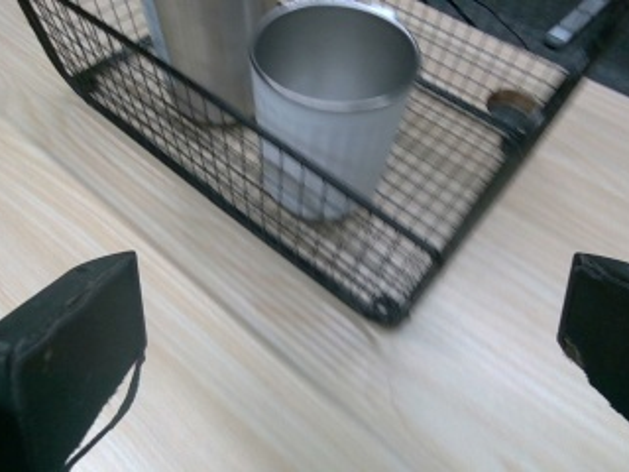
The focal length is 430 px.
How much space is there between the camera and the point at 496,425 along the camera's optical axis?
0.232 metres

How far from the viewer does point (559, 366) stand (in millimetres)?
251

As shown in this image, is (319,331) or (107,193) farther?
(107,193)

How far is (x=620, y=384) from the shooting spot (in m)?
0.074

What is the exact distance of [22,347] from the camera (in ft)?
0.177

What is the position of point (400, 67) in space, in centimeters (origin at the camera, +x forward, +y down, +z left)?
(23.2, -9.2, -4.6)

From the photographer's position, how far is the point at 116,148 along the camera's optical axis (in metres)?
0.319

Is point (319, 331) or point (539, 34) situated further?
point (539, 34)

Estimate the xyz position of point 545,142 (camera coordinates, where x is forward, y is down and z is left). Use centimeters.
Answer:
(34.8, -7.6, -18.8)

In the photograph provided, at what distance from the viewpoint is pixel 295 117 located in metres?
0.210

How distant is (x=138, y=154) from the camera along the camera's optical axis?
0.317 meters

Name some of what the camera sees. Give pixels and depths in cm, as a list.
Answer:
- cup [201, 40]: 25.9 cm

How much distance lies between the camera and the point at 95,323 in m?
0.068

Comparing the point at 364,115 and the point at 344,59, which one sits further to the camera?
the point at 344,59

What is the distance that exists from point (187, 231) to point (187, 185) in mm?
38

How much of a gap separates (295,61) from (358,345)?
17.1 centimetres

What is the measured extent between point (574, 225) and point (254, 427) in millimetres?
258

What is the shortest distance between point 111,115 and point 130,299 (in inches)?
11.67
